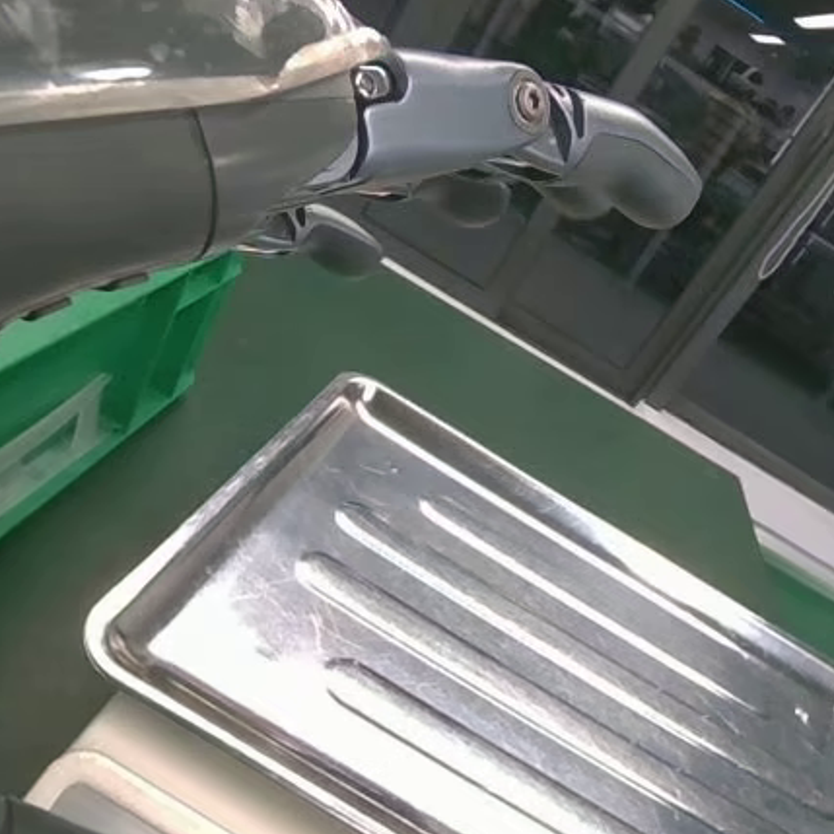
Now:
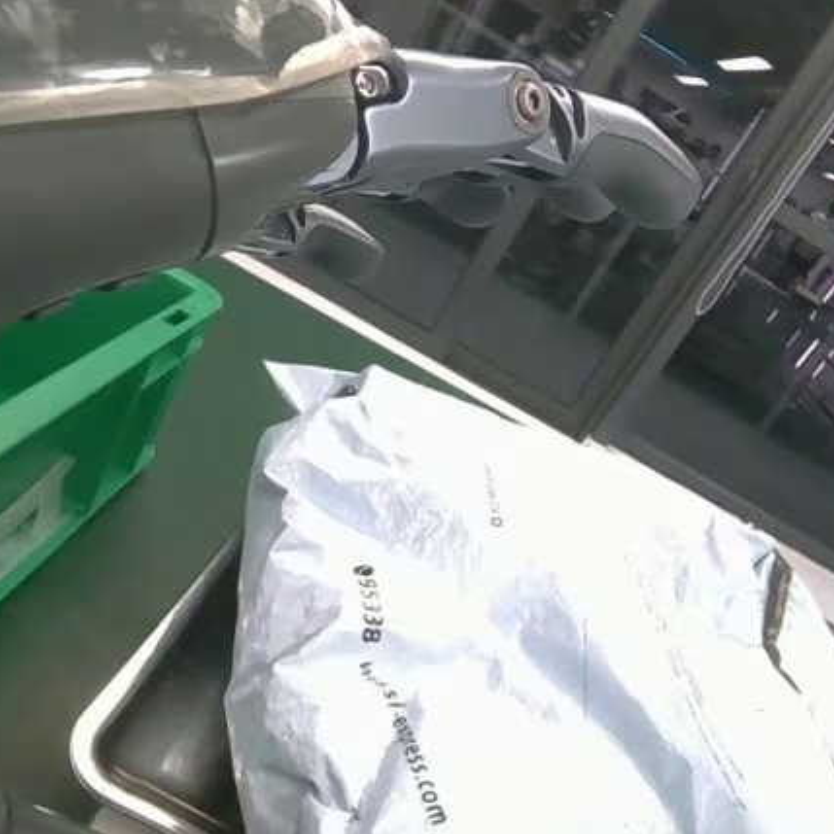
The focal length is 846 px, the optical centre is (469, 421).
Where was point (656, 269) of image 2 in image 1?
[718, 234]
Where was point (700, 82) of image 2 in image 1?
[775, 41]
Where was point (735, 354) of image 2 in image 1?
[799, 324]
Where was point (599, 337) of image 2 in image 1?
[658, 301]
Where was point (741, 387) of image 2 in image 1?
[803, 357]
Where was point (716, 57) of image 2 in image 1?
[793, 13]
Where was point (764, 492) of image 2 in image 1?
[823, 466]
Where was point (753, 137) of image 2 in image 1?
[824, 101]
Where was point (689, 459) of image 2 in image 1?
[745, 429]
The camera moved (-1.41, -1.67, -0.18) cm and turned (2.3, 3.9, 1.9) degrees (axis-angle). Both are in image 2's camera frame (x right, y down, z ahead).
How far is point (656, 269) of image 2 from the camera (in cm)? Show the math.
In image 1: (718, 234)
Lens distortion: small
With the camera's turn undone = (718, 234) rotated by (-2.3, -3.9, -1.9) degrees = (649, 265)
Disparity in x = 649 - 656 = -7 px, too small to triangulate
Estimated depth ≈ 255.3 cm
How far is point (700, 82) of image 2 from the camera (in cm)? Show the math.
In image 1: (775, 41)
Lens distortion: small
With the camera's turn undone = (775, 41) rotated by (-2.3, -3.9, -1.9) degrees = (695, 80)
Disparity in x = 695 - 700 = -5 px, too small to triangulate
Estimated depth ≈ 230.2 cm
